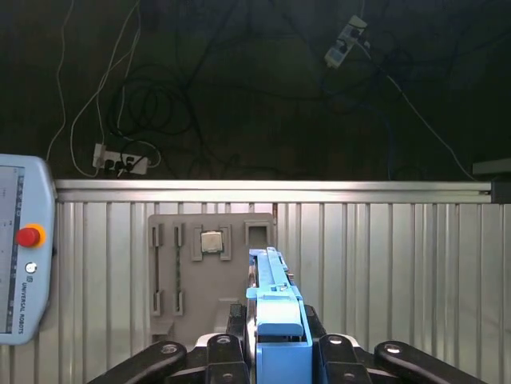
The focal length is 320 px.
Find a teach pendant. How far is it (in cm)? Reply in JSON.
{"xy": [25, 273], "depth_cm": 48.8}
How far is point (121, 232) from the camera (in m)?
0.528
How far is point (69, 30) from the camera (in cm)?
135.9
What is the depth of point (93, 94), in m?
1.358
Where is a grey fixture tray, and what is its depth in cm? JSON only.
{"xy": [188, 276], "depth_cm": 52.2}
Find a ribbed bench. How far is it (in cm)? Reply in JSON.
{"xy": [400, 273], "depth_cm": 54.2}
